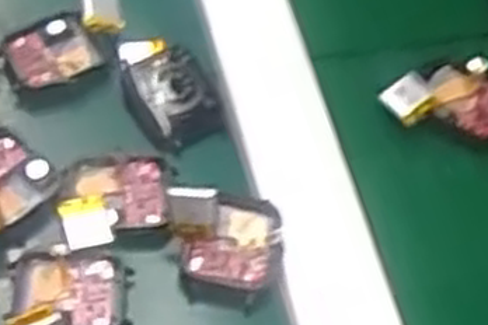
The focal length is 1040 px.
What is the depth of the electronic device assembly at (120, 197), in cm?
41.9
